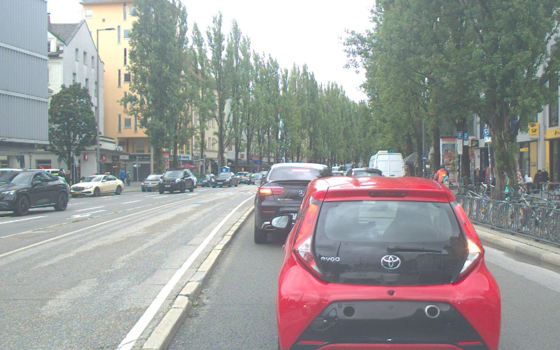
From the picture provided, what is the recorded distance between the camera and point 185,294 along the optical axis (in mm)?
7298

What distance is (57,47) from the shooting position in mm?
76592

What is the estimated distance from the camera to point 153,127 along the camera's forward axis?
246 feet

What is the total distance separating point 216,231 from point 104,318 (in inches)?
314

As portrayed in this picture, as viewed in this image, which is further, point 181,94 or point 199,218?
point 181,94

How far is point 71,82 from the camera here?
256 ft

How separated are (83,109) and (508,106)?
54.1 meters

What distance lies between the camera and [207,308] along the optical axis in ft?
23.7

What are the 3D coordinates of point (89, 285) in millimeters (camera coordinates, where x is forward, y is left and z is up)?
(8029, 2375, -1319)

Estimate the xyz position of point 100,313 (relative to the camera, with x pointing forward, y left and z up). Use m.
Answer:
(6.52, 1.82, -1.34)

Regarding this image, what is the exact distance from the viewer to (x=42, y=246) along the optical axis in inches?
468

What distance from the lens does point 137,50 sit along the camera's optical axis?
7458 centimetres

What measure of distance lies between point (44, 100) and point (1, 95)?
630 cm

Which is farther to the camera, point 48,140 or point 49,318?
point 48,140

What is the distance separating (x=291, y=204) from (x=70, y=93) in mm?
64790

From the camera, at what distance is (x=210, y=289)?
8098mm

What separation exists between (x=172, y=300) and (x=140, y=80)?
7324 centimetres

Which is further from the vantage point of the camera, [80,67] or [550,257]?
[80,67]

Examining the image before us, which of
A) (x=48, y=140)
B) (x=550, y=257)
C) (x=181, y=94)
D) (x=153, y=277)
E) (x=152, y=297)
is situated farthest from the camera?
(x=181, y=94)

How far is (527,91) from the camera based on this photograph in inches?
1079

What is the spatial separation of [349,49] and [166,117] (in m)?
46.8

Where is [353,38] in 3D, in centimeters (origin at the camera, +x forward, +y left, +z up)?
(3164, -372, 655)

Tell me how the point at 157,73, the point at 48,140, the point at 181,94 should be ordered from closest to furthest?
the point at 48,140 < the point at 157,73 < the point at 181,94
